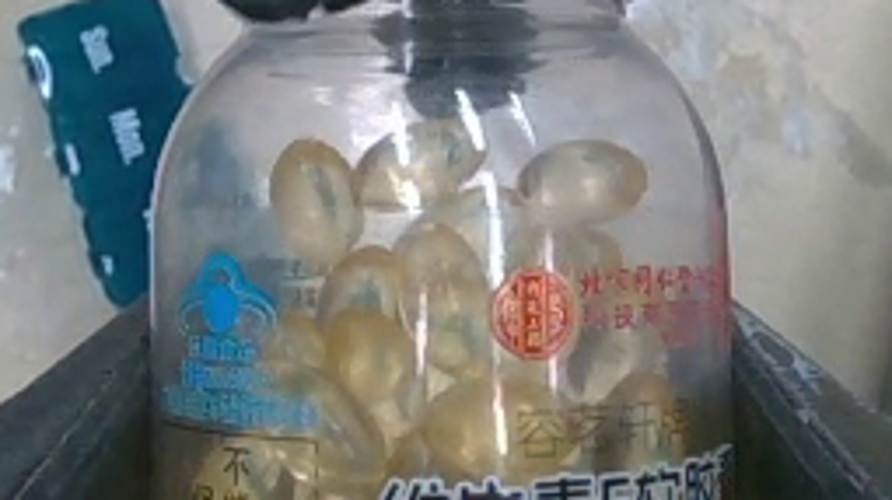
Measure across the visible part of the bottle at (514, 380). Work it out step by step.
True size ≈ 4.6 cm
Edges: (159, 385), (729, 377)
Apparent size = √((729 − 159)² + (385 − 377)²) = 570 px
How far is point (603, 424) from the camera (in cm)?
10.1
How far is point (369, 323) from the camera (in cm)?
9.9
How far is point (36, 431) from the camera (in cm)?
10.0
